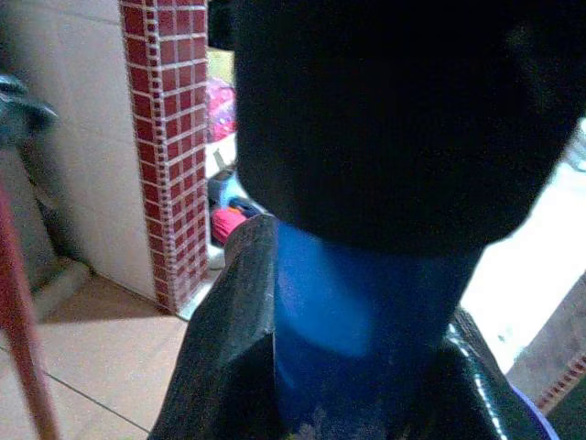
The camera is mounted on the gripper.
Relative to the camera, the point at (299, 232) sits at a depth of 5.1 cm.
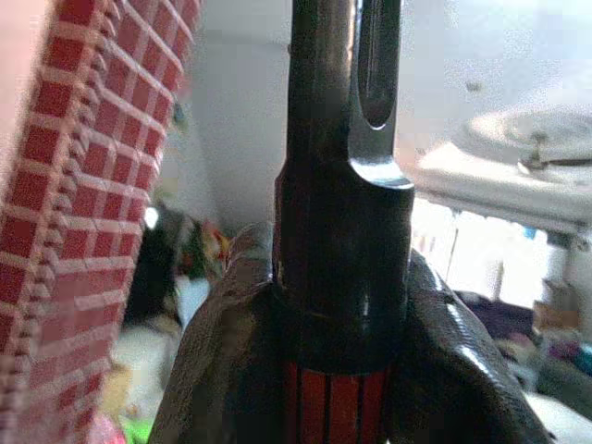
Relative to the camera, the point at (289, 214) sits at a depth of 6.1 cm.
